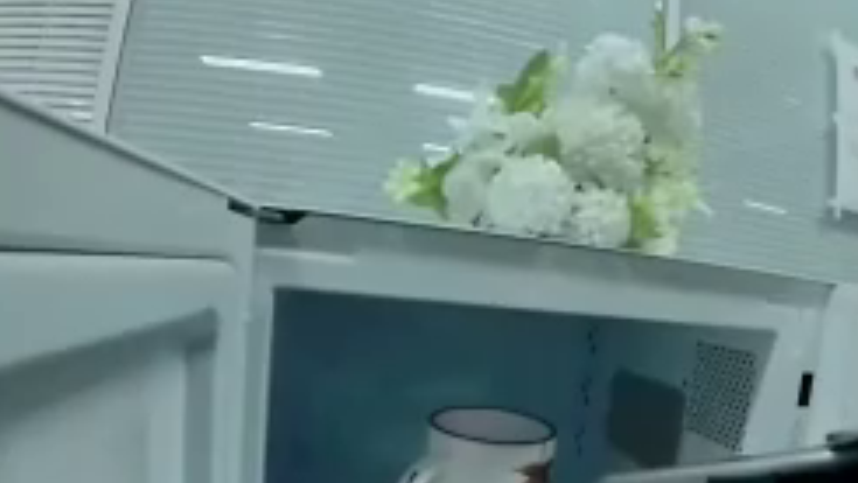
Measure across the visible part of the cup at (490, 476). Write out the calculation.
Real size: about 8.0 cm
Edge pixels: (404, 476), (548, 476)
Size in the image = 548 - 404 = 144 px
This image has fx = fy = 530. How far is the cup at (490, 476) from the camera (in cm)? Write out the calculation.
Distance from the camera = focal length * real size / size in the image = 530 * 8.0 / 144 = 29.4 cm
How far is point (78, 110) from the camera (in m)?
0.805
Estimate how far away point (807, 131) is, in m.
1.124
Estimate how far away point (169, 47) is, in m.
0.834
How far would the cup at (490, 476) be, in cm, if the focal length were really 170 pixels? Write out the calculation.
Distance from the camera = focal length * real size / size in the image = 170 * 8.0 / 144 = 9.4 cm
